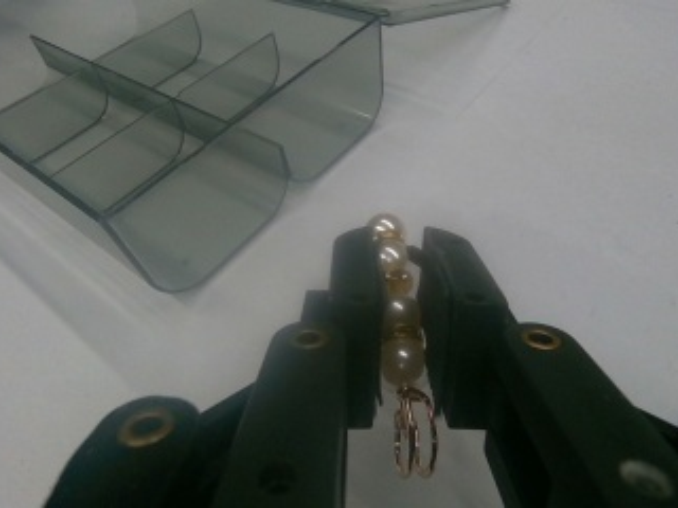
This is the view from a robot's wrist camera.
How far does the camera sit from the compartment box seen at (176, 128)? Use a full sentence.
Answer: The compartment box seen at (176, 128) sits 205 mm from the camera.
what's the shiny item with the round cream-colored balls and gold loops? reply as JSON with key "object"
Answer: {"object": "pearl-beaded gold pin or jewelry piece"}
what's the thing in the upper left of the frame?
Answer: It's a clear plastic tray with divided compartments.
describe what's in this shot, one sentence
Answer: A black two-jaw gripper holds a small gold piece with pearl-like beads over a white surface, with a clear divided tray at the upper left.
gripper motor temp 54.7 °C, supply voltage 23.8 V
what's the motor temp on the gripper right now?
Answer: 54.7 °C
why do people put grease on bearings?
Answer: It cuts friction and wear between the moving parts.
